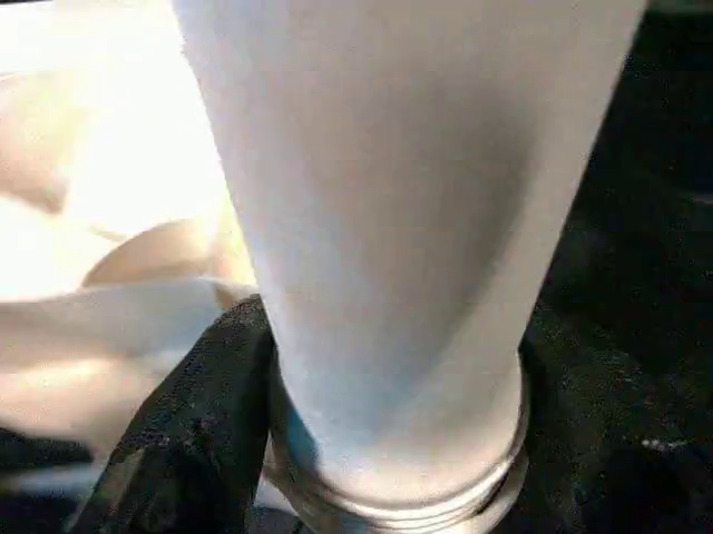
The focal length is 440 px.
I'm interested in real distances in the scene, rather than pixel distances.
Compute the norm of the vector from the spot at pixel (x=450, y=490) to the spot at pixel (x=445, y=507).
I get 0.004 m.

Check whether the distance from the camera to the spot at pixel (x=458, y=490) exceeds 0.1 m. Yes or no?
no

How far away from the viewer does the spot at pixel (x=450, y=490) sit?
Close to 0.079 m.

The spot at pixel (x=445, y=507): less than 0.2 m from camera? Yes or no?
yes

